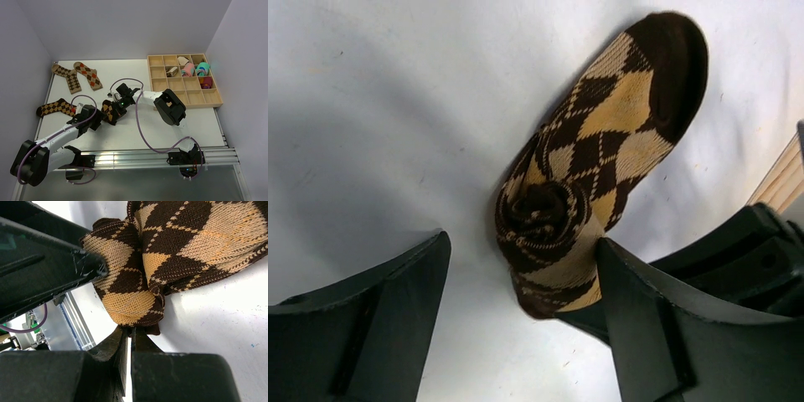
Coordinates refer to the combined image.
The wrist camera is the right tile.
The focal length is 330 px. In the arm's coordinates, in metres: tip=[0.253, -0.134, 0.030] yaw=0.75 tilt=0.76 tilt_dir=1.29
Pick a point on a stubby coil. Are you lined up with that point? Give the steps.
Stubby coil: at (547, 224)
Where the gripper would land if lowered vertically: (522, 242)
Gap right in the image: about 0.010 m
Gap up in the image: about 0.009 m
Image right, in the arm's axes = (cos(yaw), sin(yaw)) = (cos(0.75), sin(0.75)) = (0.732, 0.682)
Image up, in the arm's axes = (-sin(yaw), cos(yaw)) = (-0.682, 0.732)
Move = gap right * image right + gap up * image up = 0.010 * (0.732, 0.682) + 0.009 * (-0.682, 0.732) = (0.001, 0.013) m
Goal = tip + move = (0.253, -0.134) + (0.001, 0.013) = (0.254, -0.121) m
Distance to move = sqrt(0.001^2 + 0.013^2) = 0.013 m
Lined up (within 0.02 m)? 0.013 < 0.02, so yes
